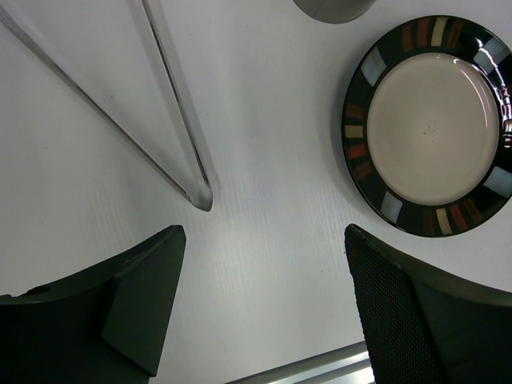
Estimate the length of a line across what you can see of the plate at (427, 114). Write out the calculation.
Physical size ≈ 21.8 cm
Edge pixels: (426, 17), (426, 236)
Apparent size = 236 − 17 = 219 px
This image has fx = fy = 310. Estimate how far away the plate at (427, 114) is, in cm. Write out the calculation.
Depth = focal length × physical size ÷ apparent size = 310 × 21.8 ÷ 219 = 30.9 cm
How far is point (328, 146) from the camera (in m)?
0.320
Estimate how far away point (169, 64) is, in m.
0.287
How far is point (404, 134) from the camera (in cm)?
32.5
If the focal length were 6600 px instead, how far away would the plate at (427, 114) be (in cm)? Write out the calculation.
Depth = focal length × physical size ÷ apparent size = 6600 × 21.8 ÷ 219 = 657.0 cm
